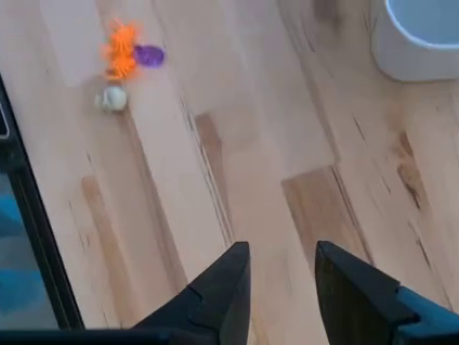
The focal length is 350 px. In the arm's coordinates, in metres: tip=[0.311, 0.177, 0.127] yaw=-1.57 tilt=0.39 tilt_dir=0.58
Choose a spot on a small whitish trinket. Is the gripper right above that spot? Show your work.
Small whitish trinket: pixel (112, 99)
Going straight down, the gripper lands at: (313, 215)
Offset right in the image: about -0.140 m
Offset up in the image: about 0.081 m
Image right, in the arm's axes = (cos(yaw), sin(yaw)) = (cos(-1.57), sin(-1.57)) = (0.001, -1.000)
Image up, in the arm's axes = (-sin(yaw), cos(yaw)) = (1.000, 0.001)
Move = offset right * image right + offset up * image up = -0.140 * (0.001, -1.000) + 0.081 * (1.000, 0.001) = (0.081, 0.140) m
Target = tip + move = (0.311, 0.177) + (0.081, 0.140) = (0.392, 0.317) m
Length of the move = sqrt(0.081^2 + 0.140^2) = 0.162 m
Lined up (within 0.02 m)? 0.162 >= 0.02, so no
